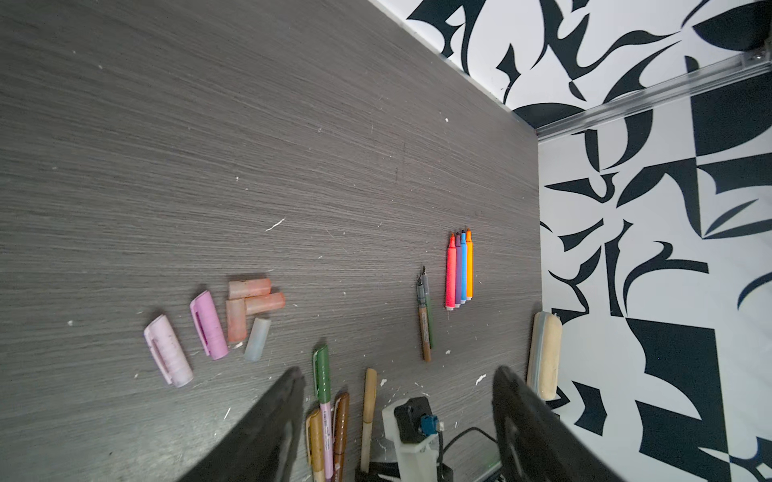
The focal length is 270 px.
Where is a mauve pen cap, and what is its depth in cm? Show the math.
Position in the image: (167, 354)
Opposite edges: (152, 321), (182, 385)
Size in the image = sqrt((182 - 152)**2 + (385 - 321)**2) = 71 px
Real size ~ 5.7 cm
Depth = focal length * real size / size in the image = 270 * 5.7 / 71 = 21.7 cm
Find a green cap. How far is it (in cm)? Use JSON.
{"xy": [323, 354], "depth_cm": 30.6}
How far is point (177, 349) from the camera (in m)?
0.227
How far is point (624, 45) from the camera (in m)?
0.521
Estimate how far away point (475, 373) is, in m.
0.500
